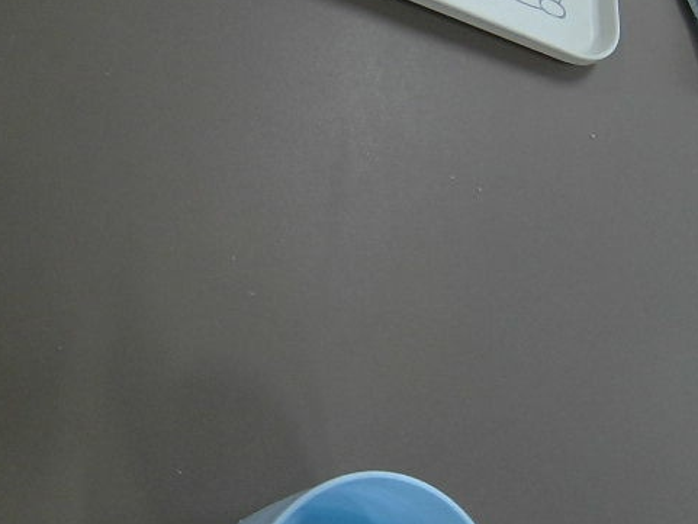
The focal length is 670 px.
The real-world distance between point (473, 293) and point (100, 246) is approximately 163 mm.
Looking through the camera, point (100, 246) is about 252 mm away.
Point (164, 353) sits 250 mm from the camera.
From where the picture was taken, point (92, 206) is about 255 mm away.
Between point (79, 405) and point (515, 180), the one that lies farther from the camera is point (515, 180).
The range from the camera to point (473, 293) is 311 mm.
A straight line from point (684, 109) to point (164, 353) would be 341 mm long.
